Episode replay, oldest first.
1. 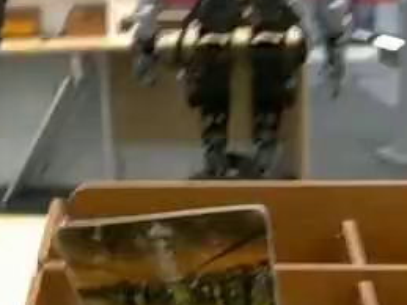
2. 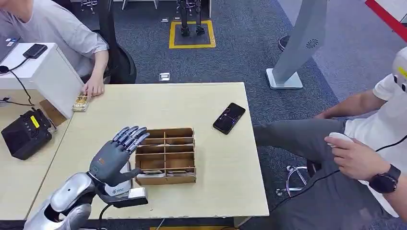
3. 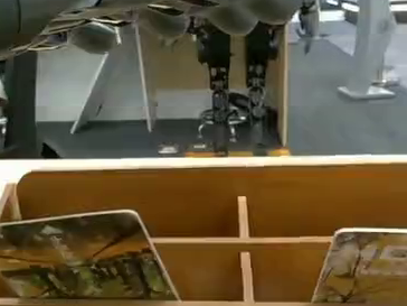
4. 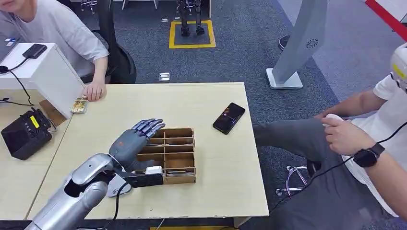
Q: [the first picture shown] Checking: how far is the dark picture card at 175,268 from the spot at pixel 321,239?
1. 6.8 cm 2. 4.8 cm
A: 1.
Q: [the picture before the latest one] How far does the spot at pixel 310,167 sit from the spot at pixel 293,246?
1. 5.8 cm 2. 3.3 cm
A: 2.
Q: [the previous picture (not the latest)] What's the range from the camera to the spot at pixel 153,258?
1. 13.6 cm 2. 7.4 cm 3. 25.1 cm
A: 1.
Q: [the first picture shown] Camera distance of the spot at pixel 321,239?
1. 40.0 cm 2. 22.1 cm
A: 2.
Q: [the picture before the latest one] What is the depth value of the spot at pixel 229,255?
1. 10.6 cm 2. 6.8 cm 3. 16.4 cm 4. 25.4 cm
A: 3.
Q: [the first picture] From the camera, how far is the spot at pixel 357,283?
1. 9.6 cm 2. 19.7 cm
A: 2.
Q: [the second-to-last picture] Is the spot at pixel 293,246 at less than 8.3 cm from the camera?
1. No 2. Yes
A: 1.
